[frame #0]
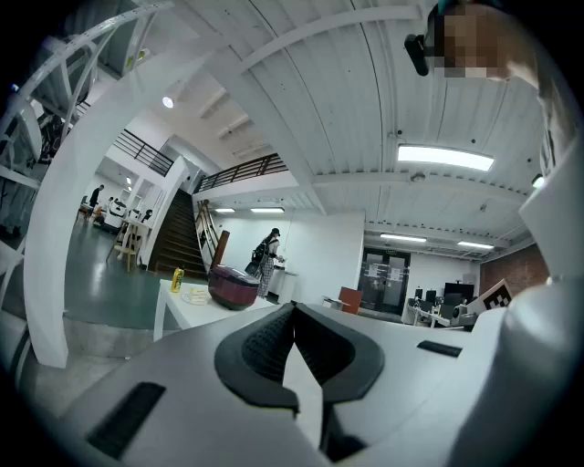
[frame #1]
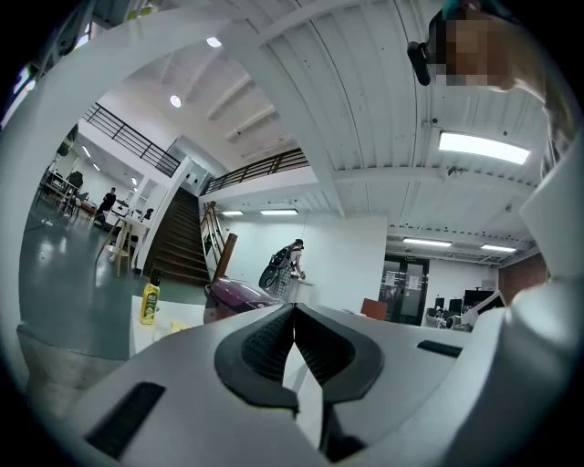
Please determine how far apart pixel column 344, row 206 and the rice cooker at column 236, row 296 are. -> approx. 3.02 meters
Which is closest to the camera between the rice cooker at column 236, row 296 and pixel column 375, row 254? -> the rice cooker at column 236, row 296
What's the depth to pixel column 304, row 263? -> approx. 3.23 meters
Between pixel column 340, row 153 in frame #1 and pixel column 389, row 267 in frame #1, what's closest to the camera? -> pixel column 340, row 153 in frame #1
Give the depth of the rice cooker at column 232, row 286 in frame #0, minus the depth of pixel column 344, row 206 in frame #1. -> -2.23 meters
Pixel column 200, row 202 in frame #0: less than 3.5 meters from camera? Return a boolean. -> false
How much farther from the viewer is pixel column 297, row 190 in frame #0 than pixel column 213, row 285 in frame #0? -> approx. 1.91 meters
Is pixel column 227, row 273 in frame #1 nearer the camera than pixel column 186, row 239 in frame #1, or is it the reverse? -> pixel column 186, row 239 in frame #1
